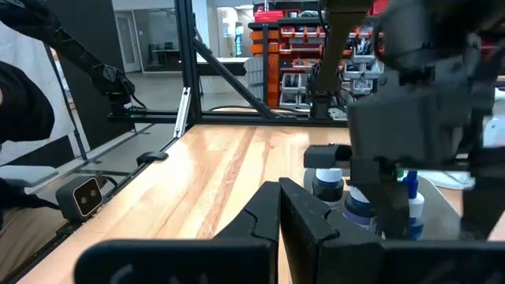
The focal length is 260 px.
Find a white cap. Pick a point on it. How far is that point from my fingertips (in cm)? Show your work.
Where the fingertips would meet: pixel (278, 186), depth ≈ 10.9 cm
White cap: pixel (323, 177), depth ≈ 26.9 cm
Forward = object depth − fingertip depth = 26.9 − 10.9 = 16.0 cm
Right of the fingertips ≈ 6.3 cm
Down from the fingertips ≈ 1.7 cm
Straight-line distance = √(forward² + right² + down²) = √(16.0² + 6.3² + 1.7²) = 17.3 cm
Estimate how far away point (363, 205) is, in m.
0.25
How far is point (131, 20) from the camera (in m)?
4.49
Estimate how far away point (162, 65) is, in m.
4.69
